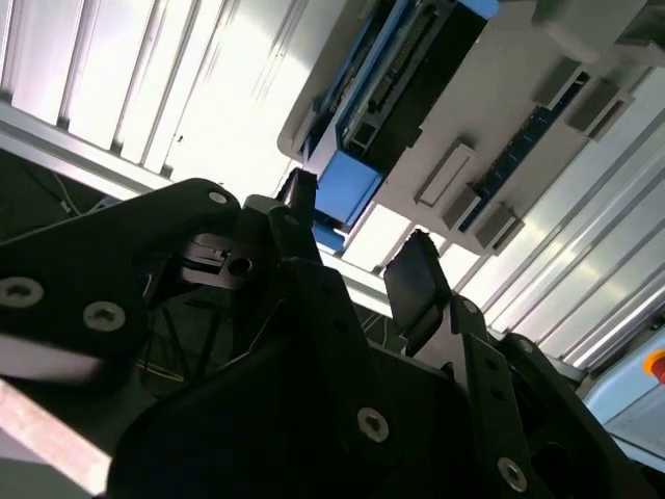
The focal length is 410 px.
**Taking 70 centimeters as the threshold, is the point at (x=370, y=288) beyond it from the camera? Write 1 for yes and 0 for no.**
0

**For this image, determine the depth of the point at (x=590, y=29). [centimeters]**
15.1

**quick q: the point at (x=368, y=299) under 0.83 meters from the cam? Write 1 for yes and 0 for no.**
1

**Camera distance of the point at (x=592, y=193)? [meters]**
0.343

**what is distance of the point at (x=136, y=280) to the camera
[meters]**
0.072

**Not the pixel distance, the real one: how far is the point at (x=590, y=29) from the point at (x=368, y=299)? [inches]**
11.0

